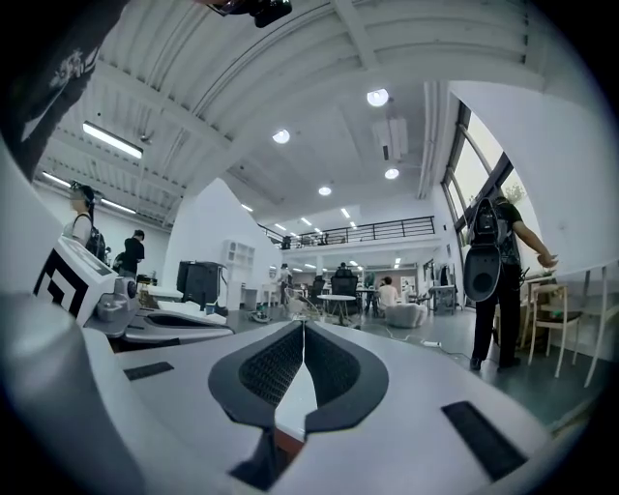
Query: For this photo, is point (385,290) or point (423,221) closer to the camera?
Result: point (385,290)
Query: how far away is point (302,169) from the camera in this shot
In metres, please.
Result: 5.71m
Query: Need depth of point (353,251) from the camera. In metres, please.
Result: 6.14m
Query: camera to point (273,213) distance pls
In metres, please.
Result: 8.63m
